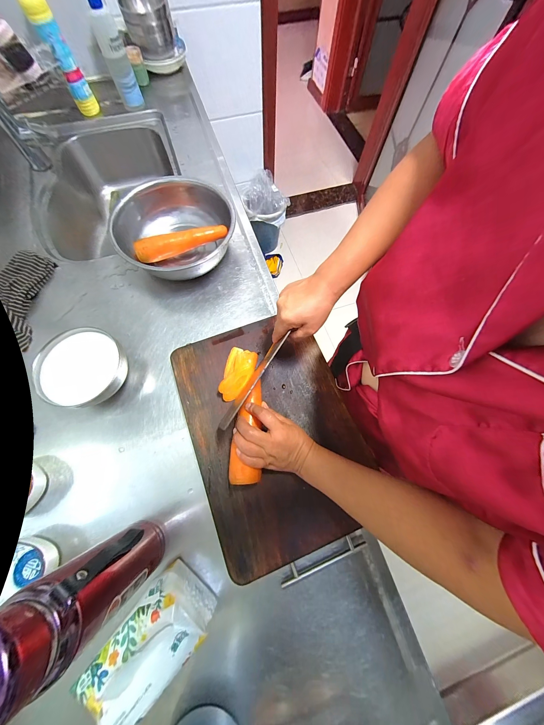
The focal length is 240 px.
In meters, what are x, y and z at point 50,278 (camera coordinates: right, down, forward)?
(-0.510, -0.195, 0.549)

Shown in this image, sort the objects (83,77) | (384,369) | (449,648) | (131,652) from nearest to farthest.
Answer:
(384,369) < (131,652) < (449,648) < (83,77)

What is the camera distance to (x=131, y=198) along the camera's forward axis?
524 millimetres

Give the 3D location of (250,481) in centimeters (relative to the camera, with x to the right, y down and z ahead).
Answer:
(-3.1, 17.5, 35.1)

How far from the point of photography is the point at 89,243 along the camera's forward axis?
80.4cm

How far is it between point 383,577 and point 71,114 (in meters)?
1.50

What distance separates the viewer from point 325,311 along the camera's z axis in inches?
13.58

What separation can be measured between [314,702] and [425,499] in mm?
461

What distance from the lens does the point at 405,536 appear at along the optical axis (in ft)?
0.81

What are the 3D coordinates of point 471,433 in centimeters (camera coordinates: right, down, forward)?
(14.6, 5.2, 17.4)

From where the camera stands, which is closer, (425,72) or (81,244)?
(81,244)

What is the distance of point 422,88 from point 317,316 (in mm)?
1574

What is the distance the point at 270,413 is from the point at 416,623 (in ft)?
1.98

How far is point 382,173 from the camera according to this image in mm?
1508

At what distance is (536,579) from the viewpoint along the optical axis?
16.2cm

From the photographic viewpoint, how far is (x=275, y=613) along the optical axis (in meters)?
0.36

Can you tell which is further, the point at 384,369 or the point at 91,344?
the point at 91,344

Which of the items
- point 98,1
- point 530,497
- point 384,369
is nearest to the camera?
point 530,497

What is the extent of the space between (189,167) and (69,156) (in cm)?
45.5

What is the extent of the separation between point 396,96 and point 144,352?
1796 millimetres

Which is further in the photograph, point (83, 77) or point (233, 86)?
point (233, 86)

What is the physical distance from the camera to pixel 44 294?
1.757 feet

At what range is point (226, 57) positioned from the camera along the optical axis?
1.00 m
